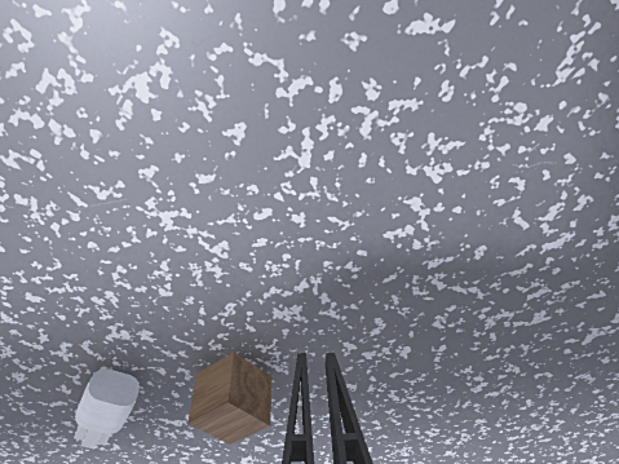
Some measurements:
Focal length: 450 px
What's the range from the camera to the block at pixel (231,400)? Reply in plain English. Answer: Roughly 5.1 inches.
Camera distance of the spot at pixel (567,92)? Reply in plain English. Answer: Around 3.8 inches.
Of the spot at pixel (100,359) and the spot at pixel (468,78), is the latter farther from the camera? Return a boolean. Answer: false
